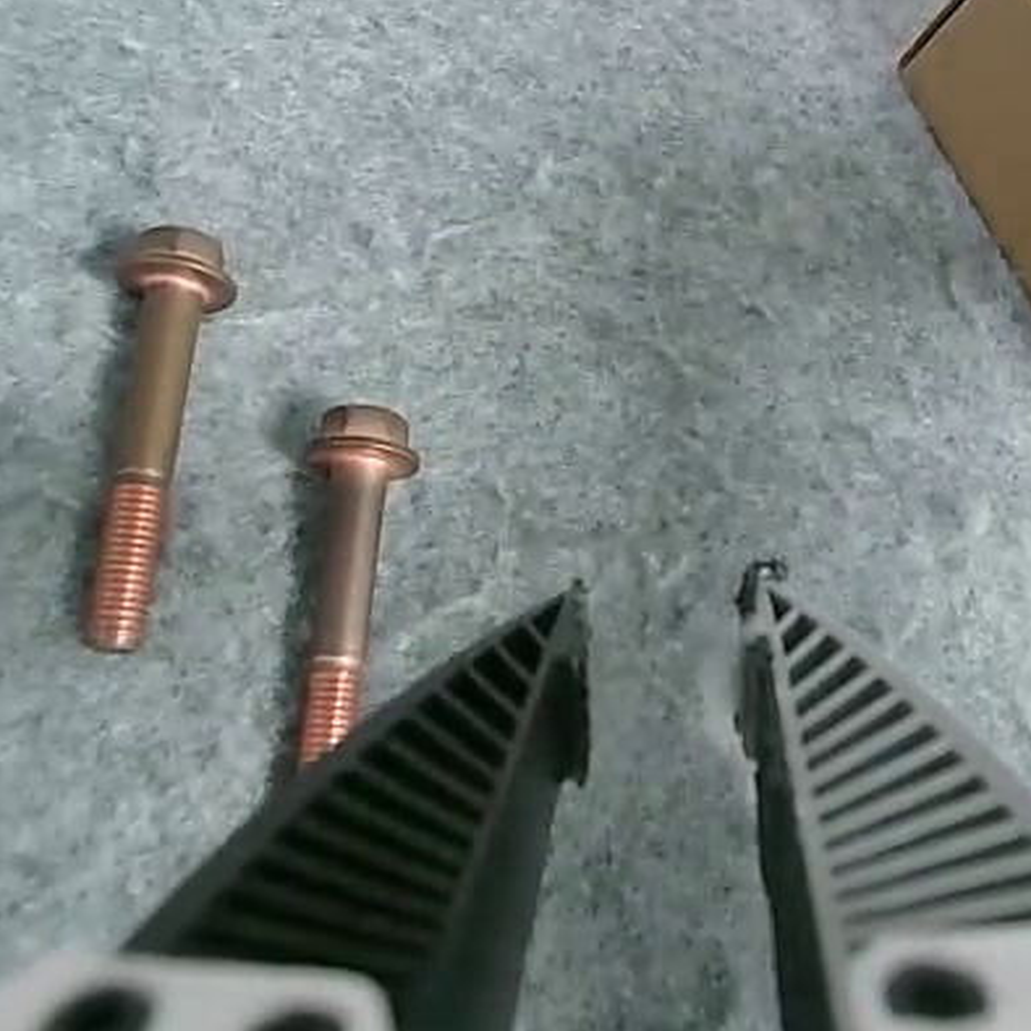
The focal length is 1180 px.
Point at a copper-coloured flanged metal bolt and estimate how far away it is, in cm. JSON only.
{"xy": [171, 265], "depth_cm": 21.2}
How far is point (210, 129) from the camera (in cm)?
24.1
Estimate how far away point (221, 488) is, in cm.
21.4
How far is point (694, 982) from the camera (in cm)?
21.4
